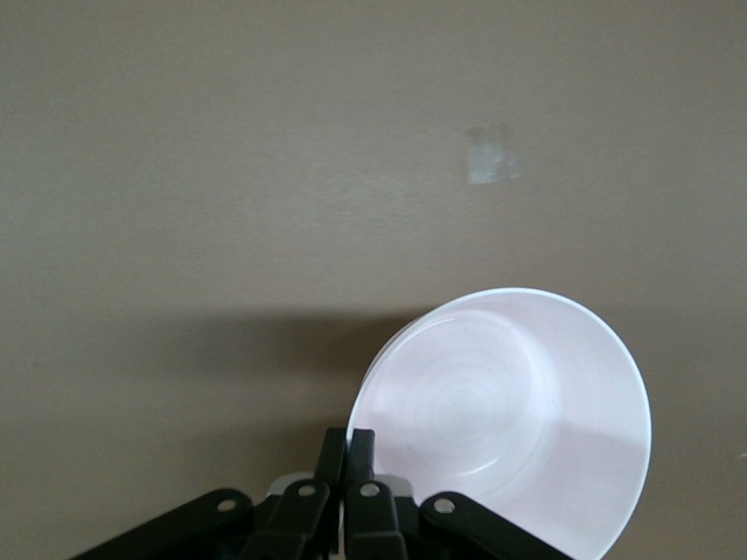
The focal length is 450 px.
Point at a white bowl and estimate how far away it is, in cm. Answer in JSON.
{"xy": [507, 399], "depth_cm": 21.0}
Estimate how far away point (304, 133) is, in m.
0.22
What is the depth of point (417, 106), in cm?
22.5
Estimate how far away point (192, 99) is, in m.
0.22
